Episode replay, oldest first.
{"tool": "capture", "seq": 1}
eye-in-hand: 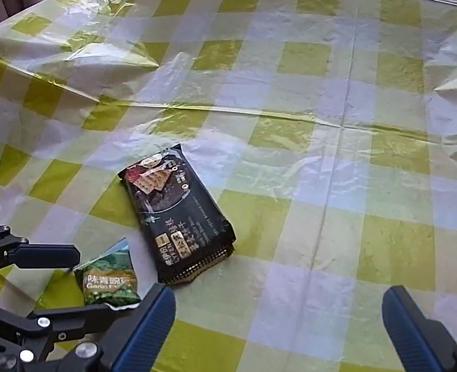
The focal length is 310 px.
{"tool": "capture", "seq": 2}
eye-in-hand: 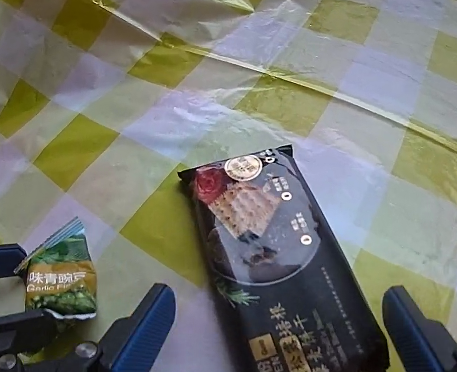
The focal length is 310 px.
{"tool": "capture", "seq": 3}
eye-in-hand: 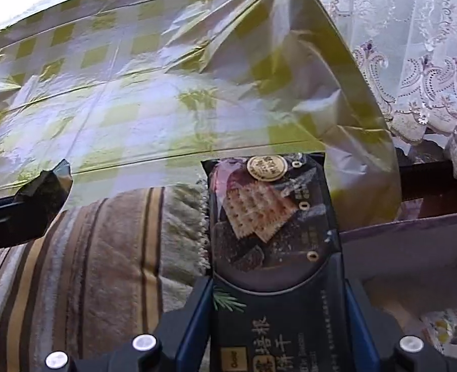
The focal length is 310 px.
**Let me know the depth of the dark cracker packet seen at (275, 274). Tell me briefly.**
About 11.4 centimetres from the camera.

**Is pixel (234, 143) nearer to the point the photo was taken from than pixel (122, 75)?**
Yes

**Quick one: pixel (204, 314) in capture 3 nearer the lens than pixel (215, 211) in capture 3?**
Yes

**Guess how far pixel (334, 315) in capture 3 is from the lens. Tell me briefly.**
Somewhere near 9.8 centimetres.

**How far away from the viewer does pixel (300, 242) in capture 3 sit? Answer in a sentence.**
It's 12.1 centimetres away.

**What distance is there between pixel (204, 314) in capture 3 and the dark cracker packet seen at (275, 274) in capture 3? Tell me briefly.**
3.2 centimetres or so.

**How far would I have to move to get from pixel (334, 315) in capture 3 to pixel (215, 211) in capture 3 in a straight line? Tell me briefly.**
About 6.6 centimetres.

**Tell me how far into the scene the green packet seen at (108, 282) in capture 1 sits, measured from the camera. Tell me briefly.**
19.1 centimetres or so.

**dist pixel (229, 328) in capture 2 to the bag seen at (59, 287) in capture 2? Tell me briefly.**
Best guess: 8.0 centimetres.

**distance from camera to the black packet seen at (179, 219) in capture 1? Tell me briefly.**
Somewhere near 22.0 centimetres.

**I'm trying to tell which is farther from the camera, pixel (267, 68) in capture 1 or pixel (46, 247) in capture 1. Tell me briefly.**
Looks like pixel (267, 68) in capture 1.

